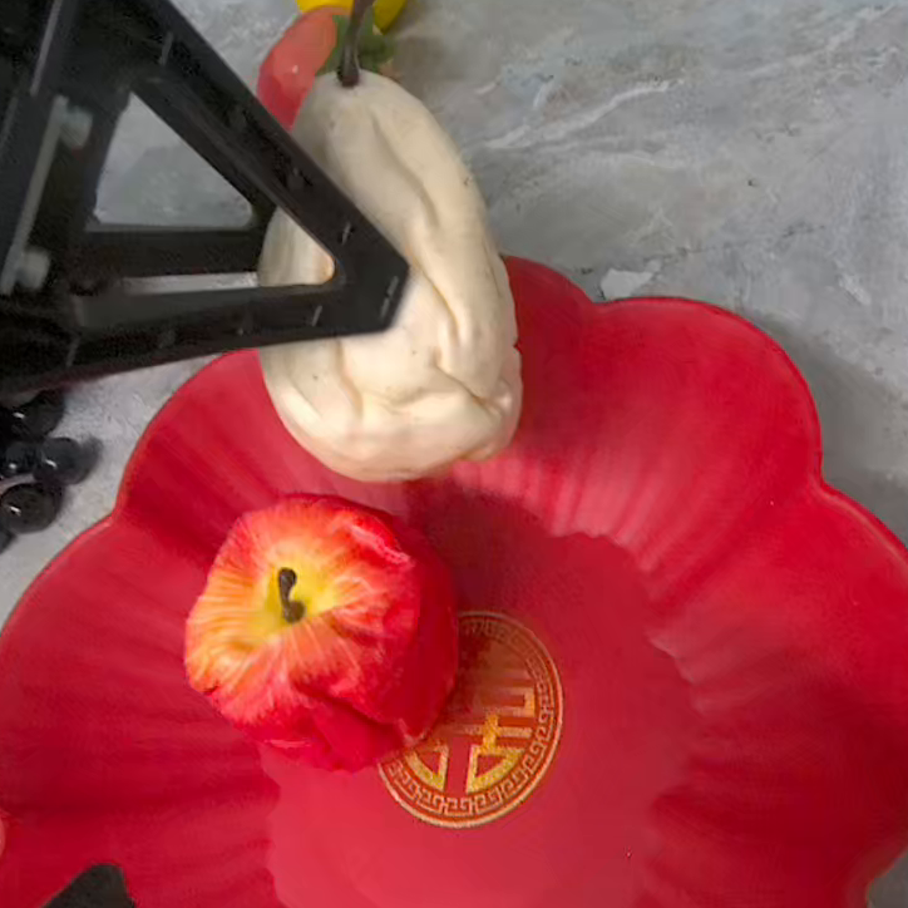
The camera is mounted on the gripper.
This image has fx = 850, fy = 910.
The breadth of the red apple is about 70 mm.
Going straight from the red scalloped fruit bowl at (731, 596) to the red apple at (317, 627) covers 115 mm.
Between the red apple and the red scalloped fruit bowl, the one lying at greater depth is the red scalloped fruit bowl.
